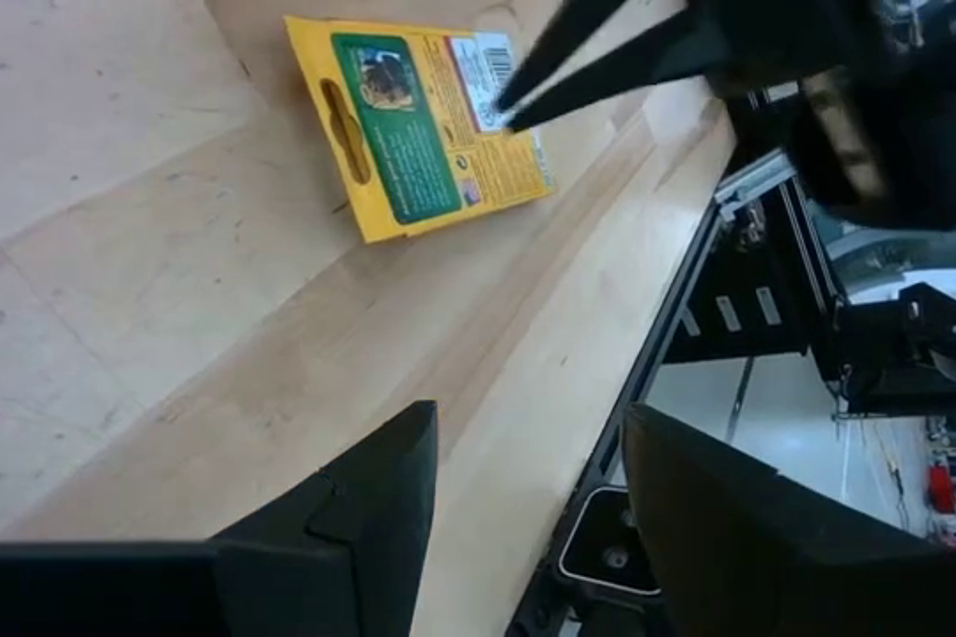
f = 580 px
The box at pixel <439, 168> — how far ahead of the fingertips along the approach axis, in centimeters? 12.1
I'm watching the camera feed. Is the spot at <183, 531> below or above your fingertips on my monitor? below
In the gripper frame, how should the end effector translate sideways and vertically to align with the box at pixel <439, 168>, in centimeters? left by 2.4, then up by 3.7
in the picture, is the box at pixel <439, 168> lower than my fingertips no
